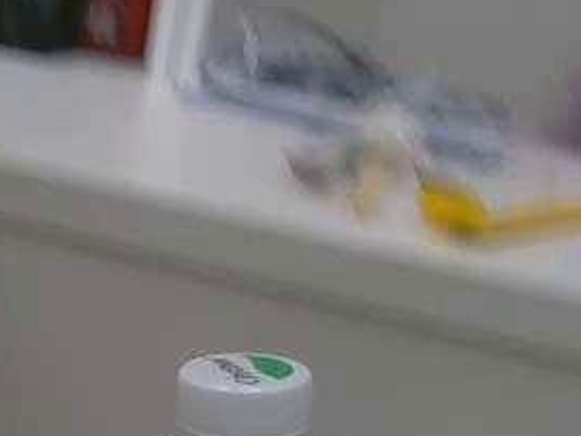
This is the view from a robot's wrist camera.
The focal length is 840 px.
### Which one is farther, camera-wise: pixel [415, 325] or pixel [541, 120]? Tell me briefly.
Measured from the camera, the farther of pixel [415, 325] and pixel [541, 120] is pixel [541, 120].

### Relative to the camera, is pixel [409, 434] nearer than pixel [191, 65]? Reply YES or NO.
YES

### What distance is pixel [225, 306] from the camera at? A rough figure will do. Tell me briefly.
Pixel [225, 306] appears at a camera distance of 36 cm.

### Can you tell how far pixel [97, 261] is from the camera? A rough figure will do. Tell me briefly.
From the lens, pixel [97, 261] is about 36 cm away.

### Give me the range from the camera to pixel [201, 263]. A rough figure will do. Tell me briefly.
Relative to the camera, pixel [201, 263] sits at a depth of 36 cm.

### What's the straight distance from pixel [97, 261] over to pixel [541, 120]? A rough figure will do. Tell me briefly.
As the crow flies, pixel [97, 261] to pixel [541, 120] is 61 cm.

